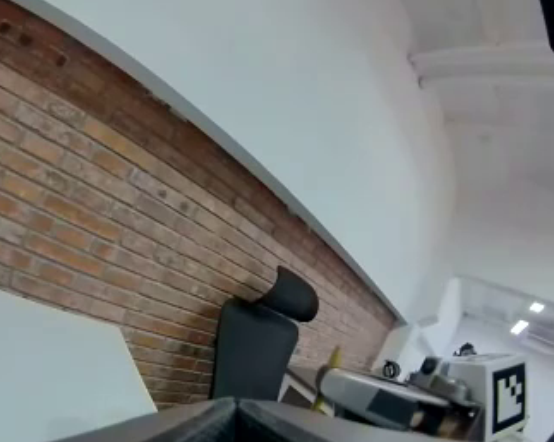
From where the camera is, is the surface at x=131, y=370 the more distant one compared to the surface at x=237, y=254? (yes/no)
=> No.
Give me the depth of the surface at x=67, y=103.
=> That's 54.7 centimetres.
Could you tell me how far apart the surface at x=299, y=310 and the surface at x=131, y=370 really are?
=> About 68.7 centimetres.
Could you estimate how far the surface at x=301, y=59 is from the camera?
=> It's 92.5 centimetres away.
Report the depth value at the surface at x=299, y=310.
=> It's roughly 101.5 centimetres from the lens.
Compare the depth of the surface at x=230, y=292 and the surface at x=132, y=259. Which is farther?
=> That's the surface at x=230, y=292.
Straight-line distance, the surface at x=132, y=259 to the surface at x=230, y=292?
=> Looks like 42.2 centimetres.
